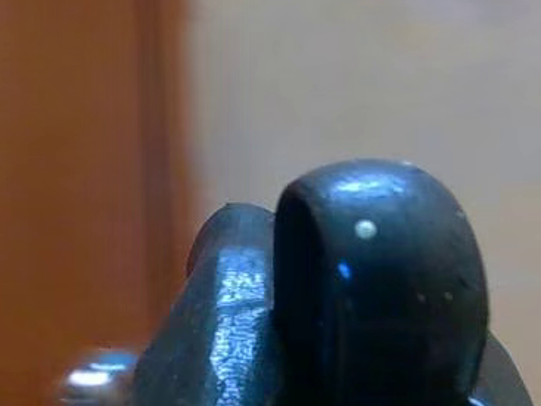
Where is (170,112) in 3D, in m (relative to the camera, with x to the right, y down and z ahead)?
(-0.096, -0.088, 0.572)

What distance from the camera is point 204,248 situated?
78 millimetres

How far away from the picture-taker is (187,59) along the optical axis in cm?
57.0

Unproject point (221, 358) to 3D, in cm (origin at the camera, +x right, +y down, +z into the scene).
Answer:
(-0.5, 1.5, 5.9)

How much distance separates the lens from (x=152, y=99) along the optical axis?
56.2 centimetres

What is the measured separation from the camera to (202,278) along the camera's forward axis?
0.229 feet

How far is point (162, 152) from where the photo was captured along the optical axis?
569 mm

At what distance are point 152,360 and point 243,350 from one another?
0.011 meters

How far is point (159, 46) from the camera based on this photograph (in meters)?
0.565

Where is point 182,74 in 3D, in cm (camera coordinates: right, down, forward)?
(-8.5, -12.5, 57.1)

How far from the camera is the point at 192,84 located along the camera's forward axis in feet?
1.886

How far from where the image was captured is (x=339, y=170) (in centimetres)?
6.3

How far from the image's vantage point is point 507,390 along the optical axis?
0.212ft
